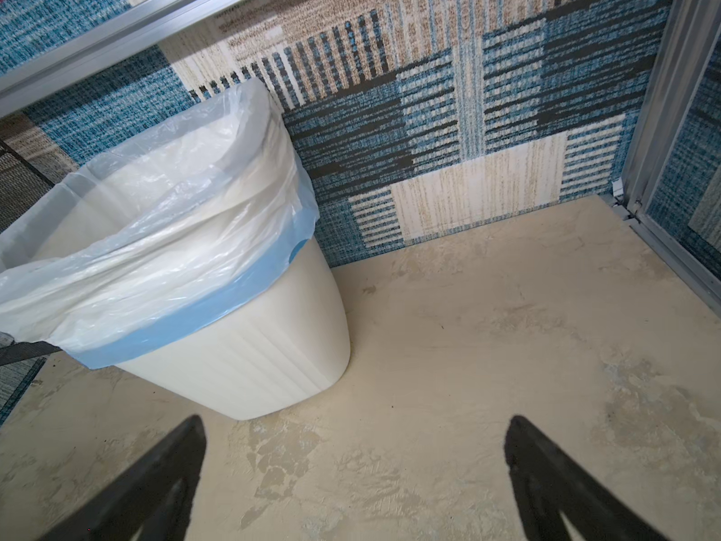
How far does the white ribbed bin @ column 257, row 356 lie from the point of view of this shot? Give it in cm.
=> Approximately 30.0 centimeters
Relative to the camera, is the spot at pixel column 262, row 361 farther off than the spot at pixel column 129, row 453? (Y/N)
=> N
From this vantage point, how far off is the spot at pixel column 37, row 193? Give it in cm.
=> Approximately 45.1 centimeters
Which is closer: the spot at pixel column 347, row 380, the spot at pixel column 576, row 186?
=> The spot at pixel column 347, row 380
